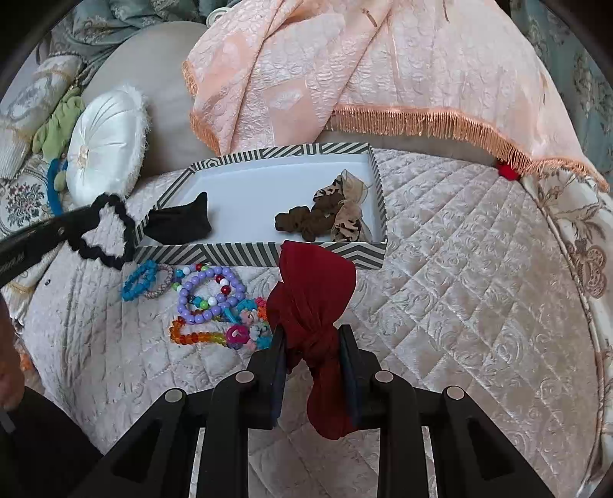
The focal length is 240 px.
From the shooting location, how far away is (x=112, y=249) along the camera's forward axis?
12.99 inches

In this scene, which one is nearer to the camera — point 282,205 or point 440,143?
point 282,205

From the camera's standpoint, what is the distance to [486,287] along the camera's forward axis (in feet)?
0.61

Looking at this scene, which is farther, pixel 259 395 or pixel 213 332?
pixel 213 332

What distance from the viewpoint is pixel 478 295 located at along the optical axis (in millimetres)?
182

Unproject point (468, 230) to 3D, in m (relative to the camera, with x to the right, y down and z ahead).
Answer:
(0.194, -0.051, 0.236)

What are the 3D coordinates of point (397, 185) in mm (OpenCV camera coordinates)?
(127, -124, 306)

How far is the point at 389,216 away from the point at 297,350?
220 millimetres

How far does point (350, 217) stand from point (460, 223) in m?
0.15

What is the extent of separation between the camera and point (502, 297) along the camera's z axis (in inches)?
6.89

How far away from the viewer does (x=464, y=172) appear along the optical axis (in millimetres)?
324

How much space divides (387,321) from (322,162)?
28.8cm

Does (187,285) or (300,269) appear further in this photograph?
(187,285)

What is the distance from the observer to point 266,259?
229 mm

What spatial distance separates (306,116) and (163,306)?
0.38 meters

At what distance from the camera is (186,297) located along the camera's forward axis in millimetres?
213

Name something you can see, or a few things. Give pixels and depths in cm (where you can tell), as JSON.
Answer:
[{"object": "white round cushion", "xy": [107, 146]}, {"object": "purple bead bracelet", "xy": [209, 295]}, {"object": "multicoloured hair tie", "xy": [249, 326]}, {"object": "red cloth bow", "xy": [312, 303], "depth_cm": 11.8}, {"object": "striped box", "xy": [245, 255], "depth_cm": 22.6}, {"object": "blue bead bracelet", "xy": [140, 280]}]

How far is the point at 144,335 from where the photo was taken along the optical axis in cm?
20.3
